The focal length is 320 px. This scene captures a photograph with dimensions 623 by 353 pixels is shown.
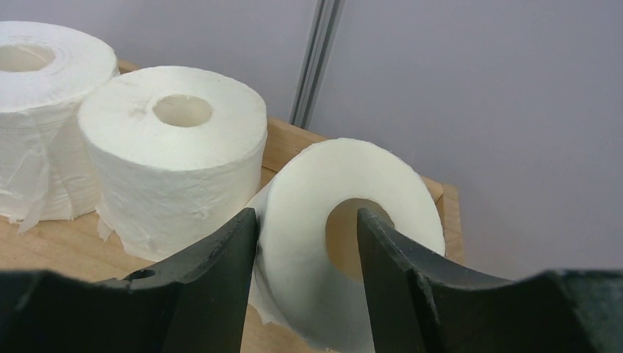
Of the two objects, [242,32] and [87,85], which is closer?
[87,85]

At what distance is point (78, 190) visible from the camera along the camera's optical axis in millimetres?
227

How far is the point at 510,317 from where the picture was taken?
0.142 ft

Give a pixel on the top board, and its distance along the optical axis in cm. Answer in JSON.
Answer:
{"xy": [59, 251], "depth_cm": 22.2}

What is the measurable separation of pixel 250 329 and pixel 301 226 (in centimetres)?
11.6

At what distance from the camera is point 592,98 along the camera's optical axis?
336 mm

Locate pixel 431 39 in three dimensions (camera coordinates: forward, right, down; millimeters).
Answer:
(410, 158, -180)

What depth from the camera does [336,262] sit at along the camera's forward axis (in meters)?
0.15

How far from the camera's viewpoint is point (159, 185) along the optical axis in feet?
0.57

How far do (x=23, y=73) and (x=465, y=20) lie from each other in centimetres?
42.1

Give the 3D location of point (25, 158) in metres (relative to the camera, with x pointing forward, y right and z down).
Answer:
(0.192, -0.174, -0.012)

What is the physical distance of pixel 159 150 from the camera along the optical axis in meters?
0.17

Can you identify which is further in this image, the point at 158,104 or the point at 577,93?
the point at 577,93

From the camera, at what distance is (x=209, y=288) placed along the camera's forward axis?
0.08 meters

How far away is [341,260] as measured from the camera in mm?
147

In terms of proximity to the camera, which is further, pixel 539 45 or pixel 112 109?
pixel 539 45

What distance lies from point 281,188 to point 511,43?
14.16 inches

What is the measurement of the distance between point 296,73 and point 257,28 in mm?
106
